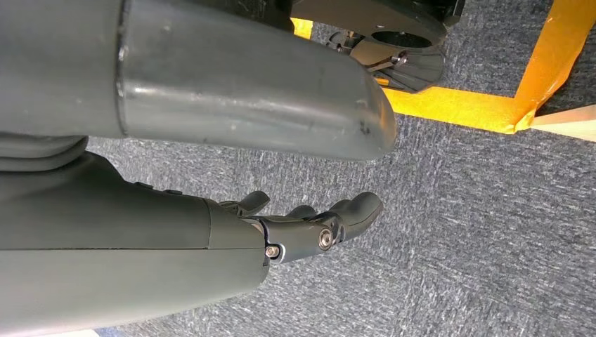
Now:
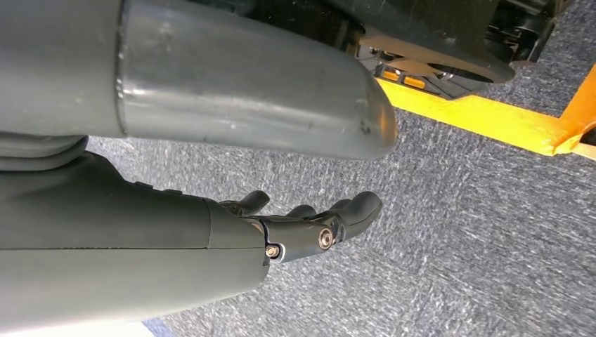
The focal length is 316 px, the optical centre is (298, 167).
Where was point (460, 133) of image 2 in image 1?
[427, 123]
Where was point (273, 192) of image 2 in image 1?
hidden
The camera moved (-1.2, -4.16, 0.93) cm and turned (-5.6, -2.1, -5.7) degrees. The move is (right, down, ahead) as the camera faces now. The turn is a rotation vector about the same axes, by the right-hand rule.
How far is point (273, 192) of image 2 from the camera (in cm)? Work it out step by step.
In image 1: hidden, so can't triangulate
Estimated depth ≈ 57.9 cm
